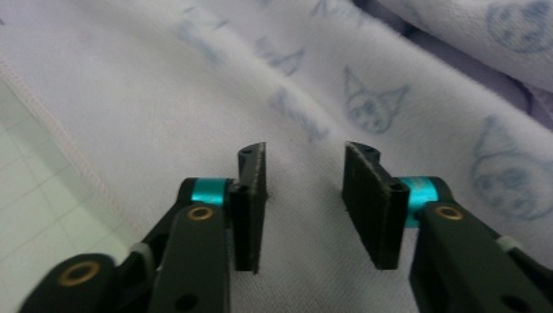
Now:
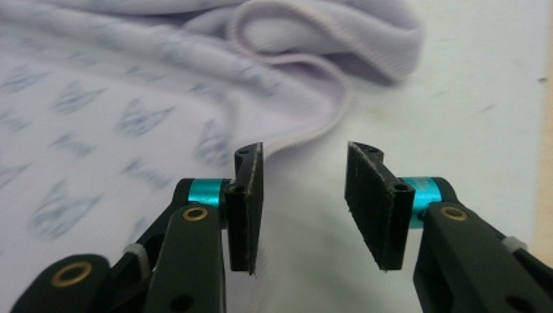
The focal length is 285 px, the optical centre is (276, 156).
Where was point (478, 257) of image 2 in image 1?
on the gripper
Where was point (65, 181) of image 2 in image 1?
hidden
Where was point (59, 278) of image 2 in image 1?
on the gripper
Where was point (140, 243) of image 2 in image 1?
on the gripper
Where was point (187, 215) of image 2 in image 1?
on the gripper
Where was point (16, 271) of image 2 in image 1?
out of view
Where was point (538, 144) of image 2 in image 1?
out of view
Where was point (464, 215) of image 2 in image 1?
on the gripper
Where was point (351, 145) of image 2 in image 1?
on the gripper
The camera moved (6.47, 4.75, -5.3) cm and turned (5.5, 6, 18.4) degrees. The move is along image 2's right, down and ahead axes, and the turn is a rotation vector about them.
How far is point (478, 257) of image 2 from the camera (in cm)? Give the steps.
Same point in image 1: it moves with the camera, so can't triangulate
Depth ≈ 5.5 cm
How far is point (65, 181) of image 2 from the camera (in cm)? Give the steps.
Same point in image 1: hidden, so can't triangulate
Depth ≈ 14.5 cm
